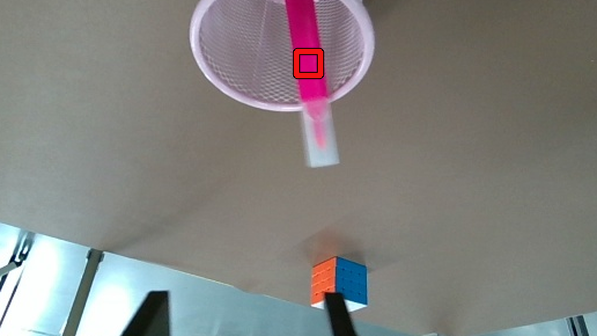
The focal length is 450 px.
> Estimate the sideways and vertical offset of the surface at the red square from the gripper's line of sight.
2.8 cm right; 9.8 cm up
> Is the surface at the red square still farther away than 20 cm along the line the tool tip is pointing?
no
